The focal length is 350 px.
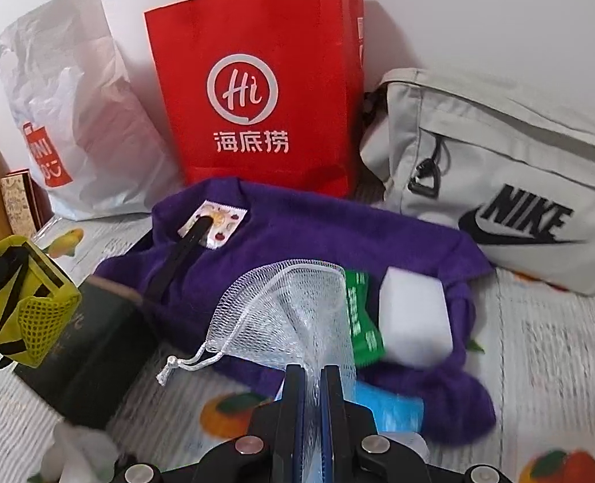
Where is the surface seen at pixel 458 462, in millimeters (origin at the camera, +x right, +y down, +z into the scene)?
(113, 152, 192)

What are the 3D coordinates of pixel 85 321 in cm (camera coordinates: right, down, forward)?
(-17.2, 5.9, 24.1)

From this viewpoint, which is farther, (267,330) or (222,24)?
(222,24)

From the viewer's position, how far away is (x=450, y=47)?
0.372 metres

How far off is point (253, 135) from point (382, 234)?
184 millimetres

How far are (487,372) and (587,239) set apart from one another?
7.07 inches

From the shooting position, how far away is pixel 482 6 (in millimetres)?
323

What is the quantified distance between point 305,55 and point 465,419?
13.89 inches

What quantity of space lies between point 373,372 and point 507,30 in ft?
1.432

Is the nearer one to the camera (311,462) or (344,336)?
(311,462)

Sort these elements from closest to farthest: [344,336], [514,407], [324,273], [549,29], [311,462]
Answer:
[311,462]
[344,336]
[324,273]
[514,407]
[549,29]

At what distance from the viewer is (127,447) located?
218 millimetres

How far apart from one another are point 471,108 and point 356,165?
164mm

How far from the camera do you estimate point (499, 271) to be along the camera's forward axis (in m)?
0.337

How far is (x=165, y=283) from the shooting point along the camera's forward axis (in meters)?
0.338

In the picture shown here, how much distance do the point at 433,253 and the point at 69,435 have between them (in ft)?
1.173

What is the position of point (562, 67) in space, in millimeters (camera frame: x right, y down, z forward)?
(343, -248, 327)

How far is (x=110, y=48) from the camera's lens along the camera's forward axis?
1.153ft

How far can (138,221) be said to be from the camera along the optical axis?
459mm

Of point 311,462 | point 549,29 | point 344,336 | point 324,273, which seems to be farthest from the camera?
point 549,29

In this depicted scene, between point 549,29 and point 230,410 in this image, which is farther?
point 549,29

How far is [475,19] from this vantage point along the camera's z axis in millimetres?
337

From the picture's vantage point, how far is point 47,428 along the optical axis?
0.225m
